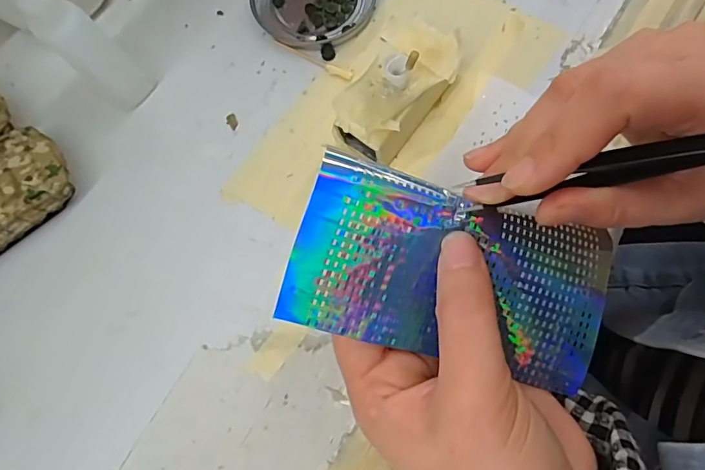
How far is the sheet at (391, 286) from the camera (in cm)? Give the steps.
Endpoints: (296, 233), (600, 325)
Real span ≈ 12.3 cm
Span in the image = sqrt((600 - 296)^2 + (325 - 233)^2) = 318 px
Focal length ≈ 500 px
Distance from the camera = focal length * real span / span in the image = 500 * 12.3 / 318 = 19.3 cm
